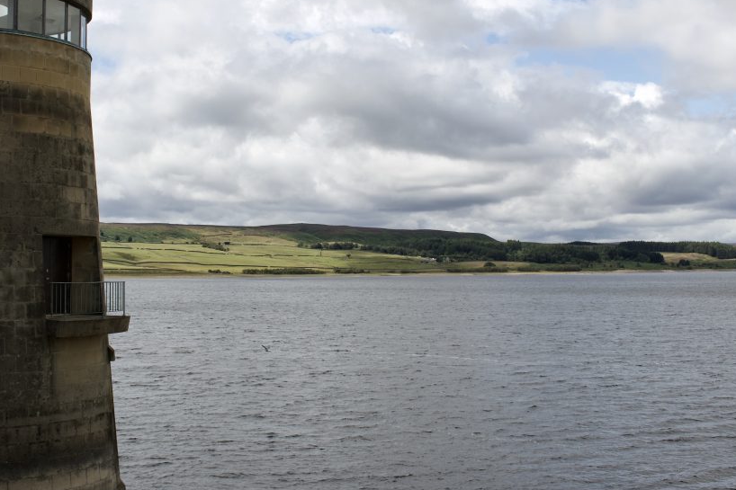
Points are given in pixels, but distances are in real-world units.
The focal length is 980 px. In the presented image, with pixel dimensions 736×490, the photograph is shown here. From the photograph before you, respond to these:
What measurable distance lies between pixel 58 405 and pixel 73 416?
0.39 meters

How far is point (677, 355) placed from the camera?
6870 centimetres

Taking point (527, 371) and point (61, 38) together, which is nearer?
point (61, 38)

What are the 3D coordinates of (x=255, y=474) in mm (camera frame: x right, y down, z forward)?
(-3595, 7306, 31564)

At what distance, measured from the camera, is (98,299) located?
19.1m

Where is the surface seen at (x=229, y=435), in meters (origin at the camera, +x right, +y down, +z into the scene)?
(-5.32, 7.30, 37.82)

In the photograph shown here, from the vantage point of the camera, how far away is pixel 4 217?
57.2 feet

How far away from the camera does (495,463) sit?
34014mm

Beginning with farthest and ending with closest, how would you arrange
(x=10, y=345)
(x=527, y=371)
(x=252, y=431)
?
(x=527, y=371) > (x=252, y=431) > (x=10, y=345)

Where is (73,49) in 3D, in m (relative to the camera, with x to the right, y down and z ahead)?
(-5.79, -3.83, 18.84)

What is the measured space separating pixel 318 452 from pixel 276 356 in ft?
104

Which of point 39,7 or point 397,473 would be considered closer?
point 39,7

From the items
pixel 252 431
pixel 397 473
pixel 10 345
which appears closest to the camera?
pixel 10 345

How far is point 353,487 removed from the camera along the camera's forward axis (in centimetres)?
3017

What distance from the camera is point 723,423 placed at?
42258mm

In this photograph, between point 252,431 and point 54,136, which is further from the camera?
point 252,431

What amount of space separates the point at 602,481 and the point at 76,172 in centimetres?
2067

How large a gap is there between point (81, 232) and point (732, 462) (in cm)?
2552

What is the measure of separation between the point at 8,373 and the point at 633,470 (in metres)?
22.8

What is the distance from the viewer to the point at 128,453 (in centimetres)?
3417

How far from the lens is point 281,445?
1417 inches

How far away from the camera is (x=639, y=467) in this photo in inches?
1340

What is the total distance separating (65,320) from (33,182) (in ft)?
8.59
